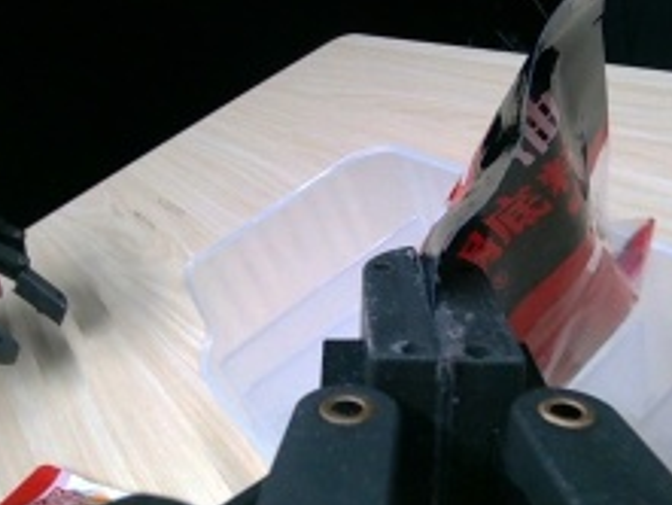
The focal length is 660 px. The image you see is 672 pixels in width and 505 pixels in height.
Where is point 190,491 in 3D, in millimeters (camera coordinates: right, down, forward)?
(-73, 119, 331)

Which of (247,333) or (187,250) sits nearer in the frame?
(247,333)

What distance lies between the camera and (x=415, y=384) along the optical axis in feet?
0.26

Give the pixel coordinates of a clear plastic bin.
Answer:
(317, 254)

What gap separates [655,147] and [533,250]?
0.34 metres

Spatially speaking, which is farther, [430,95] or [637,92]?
[430,95]

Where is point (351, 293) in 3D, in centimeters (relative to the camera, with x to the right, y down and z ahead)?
(0.8, 2.0, 32.6)

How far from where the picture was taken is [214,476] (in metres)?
0.33

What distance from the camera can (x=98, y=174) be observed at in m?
1.20

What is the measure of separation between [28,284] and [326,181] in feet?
0.78

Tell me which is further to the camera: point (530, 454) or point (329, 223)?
point (329, 223)

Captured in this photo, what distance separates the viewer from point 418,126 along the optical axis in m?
0.55

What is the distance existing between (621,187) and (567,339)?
0.28 m

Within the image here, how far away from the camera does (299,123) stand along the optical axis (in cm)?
63.3

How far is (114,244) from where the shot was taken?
0.57m

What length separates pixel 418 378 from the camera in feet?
0.26

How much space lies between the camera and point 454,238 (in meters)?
0.11

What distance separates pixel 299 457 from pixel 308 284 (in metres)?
0.29
